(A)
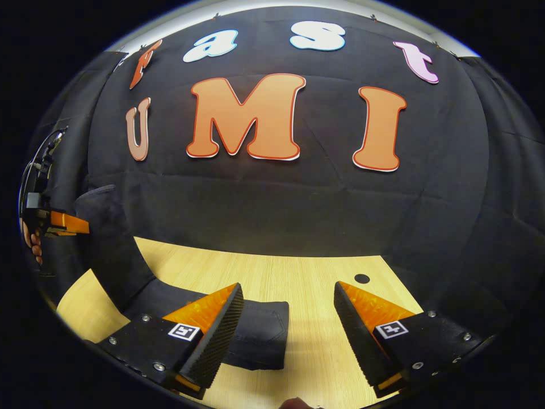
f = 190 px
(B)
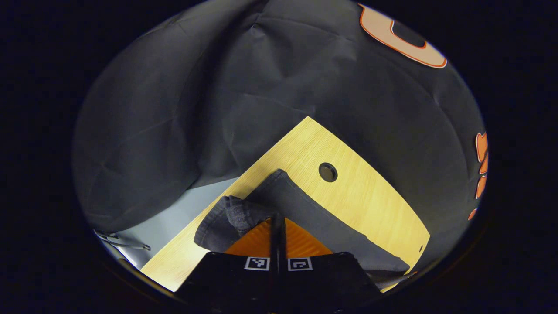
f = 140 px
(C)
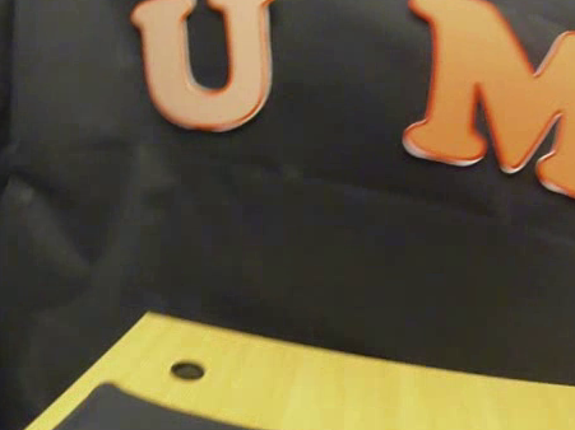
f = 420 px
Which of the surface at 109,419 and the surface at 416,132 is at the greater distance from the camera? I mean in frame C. surface at 416,132
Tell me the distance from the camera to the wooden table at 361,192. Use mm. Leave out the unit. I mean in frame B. 298
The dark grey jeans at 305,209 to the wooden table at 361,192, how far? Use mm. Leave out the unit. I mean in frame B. 171
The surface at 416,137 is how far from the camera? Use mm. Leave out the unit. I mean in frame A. 397
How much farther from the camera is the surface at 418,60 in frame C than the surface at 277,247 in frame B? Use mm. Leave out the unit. 445
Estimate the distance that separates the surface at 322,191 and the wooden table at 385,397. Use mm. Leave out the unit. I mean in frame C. 363
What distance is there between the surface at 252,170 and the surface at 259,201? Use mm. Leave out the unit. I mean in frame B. 67
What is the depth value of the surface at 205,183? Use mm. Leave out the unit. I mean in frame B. 810
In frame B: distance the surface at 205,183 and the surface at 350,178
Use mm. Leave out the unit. 833
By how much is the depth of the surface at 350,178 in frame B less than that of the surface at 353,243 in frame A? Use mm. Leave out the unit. 257
